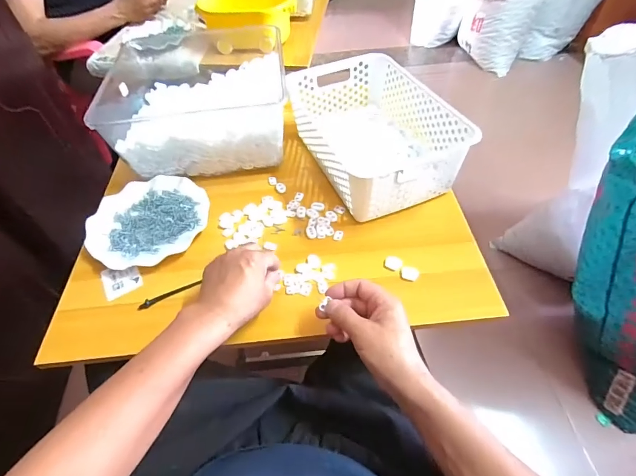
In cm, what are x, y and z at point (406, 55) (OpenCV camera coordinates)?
(50.7, -104.8, 209.4)

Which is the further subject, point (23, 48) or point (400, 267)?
point (23, 48)

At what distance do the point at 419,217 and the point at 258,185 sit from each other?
0.277 m

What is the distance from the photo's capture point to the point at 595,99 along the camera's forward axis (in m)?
0.825

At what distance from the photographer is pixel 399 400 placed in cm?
35.9

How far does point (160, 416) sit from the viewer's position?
34.0cm

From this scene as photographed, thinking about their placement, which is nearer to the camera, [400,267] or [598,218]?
[400,267]

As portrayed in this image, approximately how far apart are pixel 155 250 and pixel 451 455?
454 millimetres

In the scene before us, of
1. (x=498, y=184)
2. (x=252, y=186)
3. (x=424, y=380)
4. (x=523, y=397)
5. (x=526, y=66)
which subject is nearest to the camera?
(x=424, y=380)

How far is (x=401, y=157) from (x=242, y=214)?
0.939ft

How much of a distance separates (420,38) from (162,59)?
1.549 m

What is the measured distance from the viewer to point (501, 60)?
5.656 ft

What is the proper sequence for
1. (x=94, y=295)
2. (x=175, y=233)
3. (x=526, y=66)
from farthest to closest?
(x=526, y=66)
(x=175, y=233)
(x=94, y=295)

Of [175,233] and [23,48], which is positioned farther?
[23,48]

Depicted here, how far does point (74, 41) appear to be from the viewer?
1.038 m

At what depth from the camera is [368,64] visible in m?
0.690

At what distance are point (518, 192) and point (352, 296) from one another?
5.968ft

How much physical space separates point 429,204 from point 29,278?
824 millimetres

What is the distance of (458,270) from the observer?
0.494 metres

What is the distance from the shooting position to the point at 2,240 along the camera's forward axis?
74.3 cm

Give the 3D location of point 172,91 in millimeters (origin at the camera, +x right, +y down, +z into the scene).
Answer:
(-301, -304, 756)

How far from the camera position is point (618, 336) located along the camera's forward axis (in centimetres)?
74.9

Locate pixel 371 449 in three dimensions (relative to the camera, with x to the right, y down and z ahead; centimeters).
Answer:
(6.1, 24.0, 41.4)
